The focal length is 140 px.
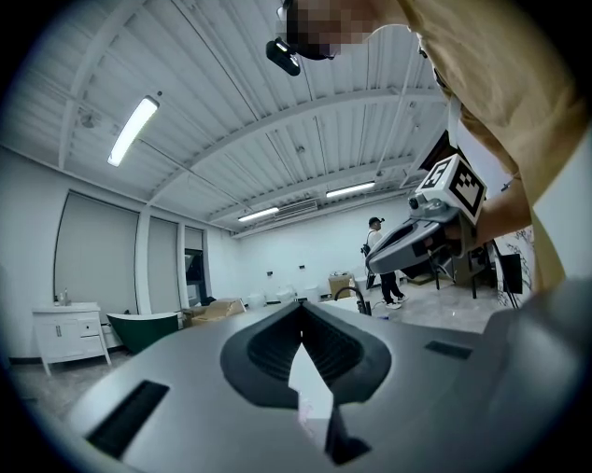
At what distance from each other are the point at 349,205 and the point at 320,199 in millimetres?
899

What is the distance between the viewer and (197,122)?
48.37 inches

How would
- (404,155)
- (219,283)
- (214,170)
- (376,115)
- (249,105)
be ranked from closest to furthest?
1. (249,105)
2. (376,115)
3. (214,170)
4. (404,155)
5. (219,283)

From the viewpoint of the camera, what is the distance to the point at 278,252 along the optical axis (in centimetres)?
453.2

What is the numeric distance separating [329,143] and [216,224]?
12.005 ft

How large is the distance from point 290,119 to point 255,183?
5.280 ft

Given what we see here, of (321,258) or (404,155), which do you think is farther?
(321,258)

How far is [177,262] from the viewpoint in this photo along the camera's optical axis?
2732 mm

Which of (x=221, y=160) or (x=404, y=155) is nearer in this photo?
(x=221, y=160)

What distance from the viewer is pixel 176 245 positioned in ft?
9.229

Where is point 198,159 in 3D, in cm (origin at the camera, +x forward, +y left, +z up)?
(168.0, 145.0, 114.3)

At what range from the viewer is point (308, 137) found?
6.301 ft

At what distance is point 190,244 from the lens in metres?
3.223

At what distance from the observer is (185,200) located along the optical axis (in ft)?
8.577

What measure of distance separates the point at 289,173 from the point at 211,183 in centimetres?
153.8

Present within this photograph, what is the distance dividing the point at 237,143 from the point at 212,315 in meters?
2.707

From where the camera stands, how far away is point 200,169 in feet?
6.484

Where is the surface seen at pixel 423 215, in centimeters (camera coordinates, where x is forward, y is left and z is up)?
(16.8, -19.3, 3.0)

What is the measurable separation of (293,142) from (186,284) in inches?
146.64

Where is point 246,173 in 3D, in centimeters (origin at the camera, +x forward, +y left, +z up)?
(243.8, 92.6, 117.9)

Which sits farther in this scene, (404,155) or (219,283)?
(219,283)

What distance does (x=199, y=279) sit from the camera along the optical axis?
330.9 cm

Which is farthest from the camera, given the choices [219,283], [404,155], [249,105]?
[219,283]
